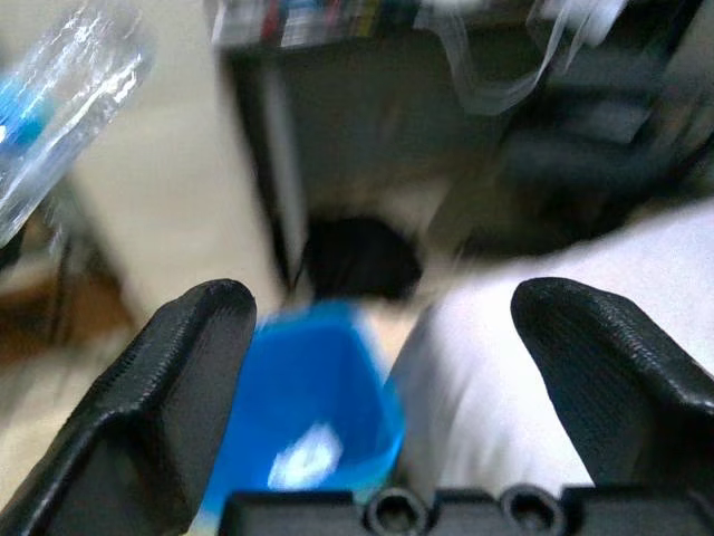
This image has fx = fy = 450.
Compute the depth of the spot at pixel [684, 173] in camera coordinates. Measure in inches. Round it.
30 in.
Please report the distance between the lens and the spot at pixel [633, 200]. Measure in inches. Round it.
33 in.
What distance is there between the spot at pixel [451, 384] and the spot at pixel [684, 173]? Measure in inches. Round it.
25 in.
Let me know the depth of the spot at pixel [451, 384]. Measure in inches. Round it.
18 in.
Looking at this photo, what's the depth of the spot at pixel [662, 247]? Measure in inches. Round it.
22 in.
